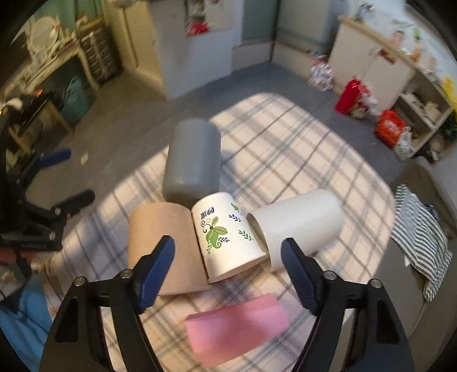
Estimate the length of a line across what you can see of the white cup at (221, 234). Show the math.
True span ≈ 5.1 cm
Edges: (199, 244), (248, 224)
Span in the image = √((248 - 199)² + (244 - 224)²) = 53 px
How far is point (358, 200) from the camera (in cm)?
24.0
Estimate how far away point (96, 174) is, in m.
0.841
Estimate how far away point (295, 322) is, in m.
0.167
